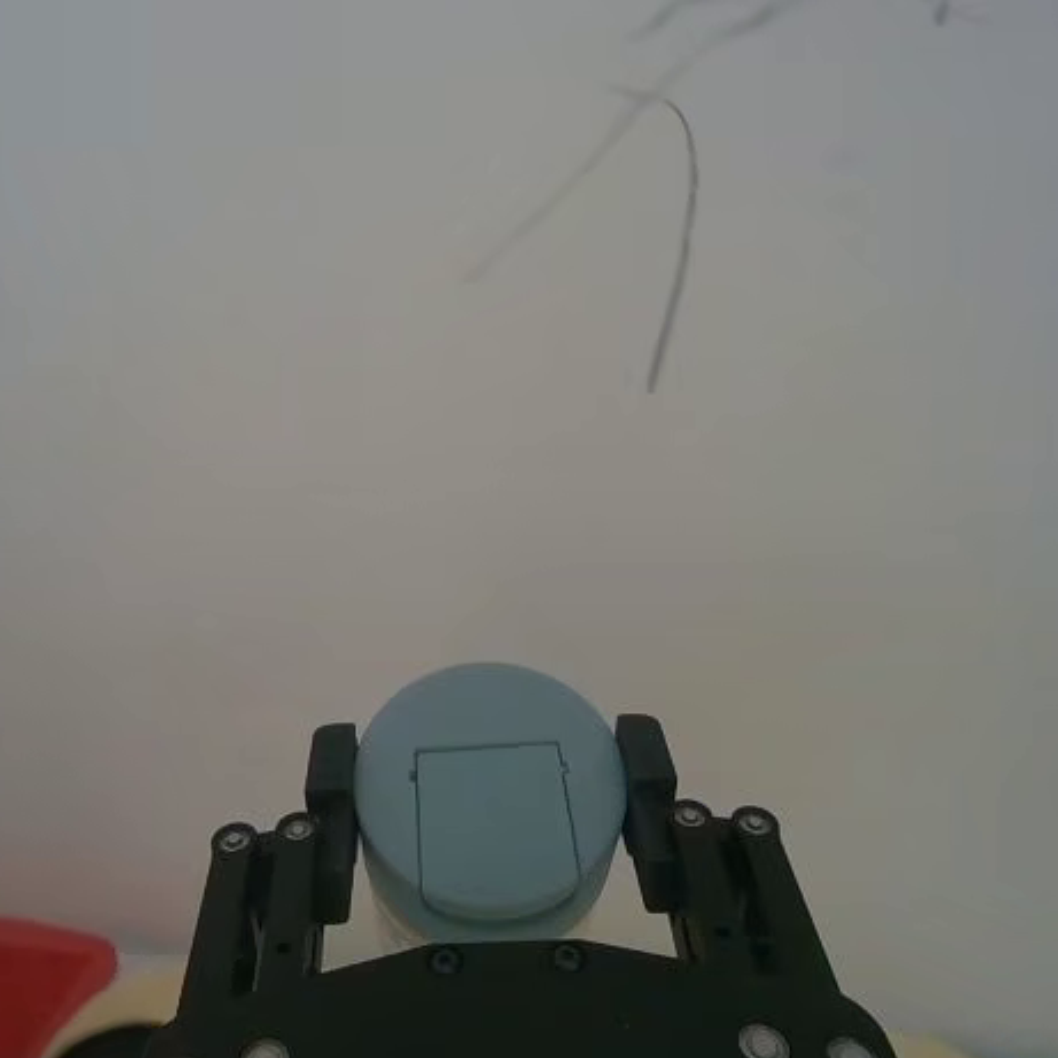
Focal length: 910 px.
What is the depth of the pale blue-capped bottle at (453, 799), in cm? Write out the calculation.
Actual span ≈ 4.4 cm
Edges: (354, 799), (625, 799)
Apparent span = 625 - 354 = 271 px
Distance from the camera = focal length × actual span / apparent span = 910 × 4.4 / 271 = 14.8 cm
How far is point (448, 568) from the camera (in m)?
0.40
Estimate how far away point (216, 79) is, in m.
0.36
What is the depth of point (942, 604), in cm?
37.4
